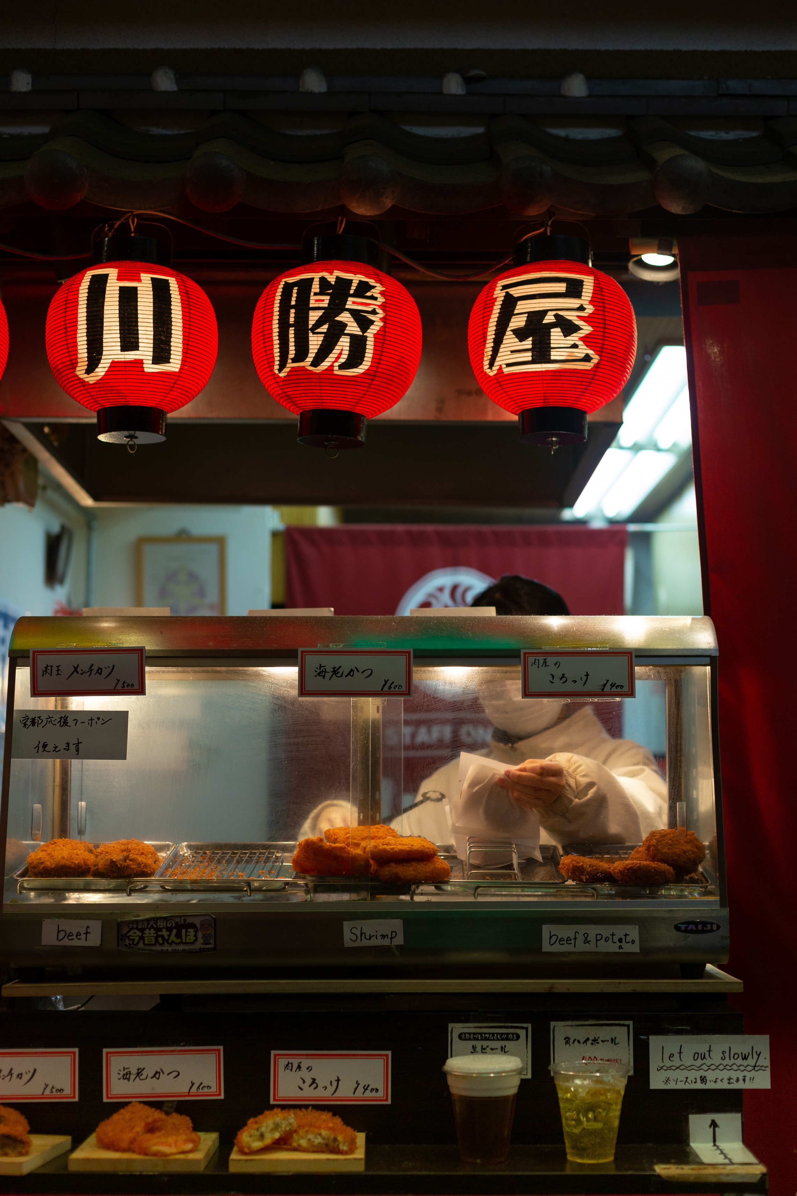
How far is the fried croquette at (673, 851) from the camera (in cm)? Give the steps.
Opposite edges: (642, 847), (705, 847)
Actual size ≈ 16.0 cm
Apparent size = 705 - 642 = 63 px
Focal length ≈ 920 px
Depth = focal length * actual size / apparent size = 920 * 16.0 / 63 = 233.7 cm
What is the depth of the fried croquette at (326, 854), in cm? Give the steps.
Opposite edges: (291, 859), (369, 862)
Actual size ≈ 19.8 cm
Apparent size = sqrt((369 - 291)^2 + (862 - 859)^2) = 78 px
Depth = focal length * actual size / apparent size = 920 * 19.8 / 78 = 233.5 cm
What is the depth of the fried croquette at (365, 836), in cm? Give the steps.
Opposite edges: (323, 836), (399, 836)
Actual size ≈ 19.5 cm
Apparent size = 399 - 323 = 76 px
Depth = focal length * actual size / apparent size = 920 * 19.5 / 76 = 236.1 cm
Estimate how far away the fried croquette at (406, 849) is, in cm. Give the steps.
Opposite edges: (368, 851), (435, 845)
Actual size ≈ 17.0 cm
Apparent size = sqrt((435 - 368)^2 + (851 - 845)^2) = 67 px
Depth = focal length * actual size / apparent size = 920 * 17.0 / 67 = 233.4 cm
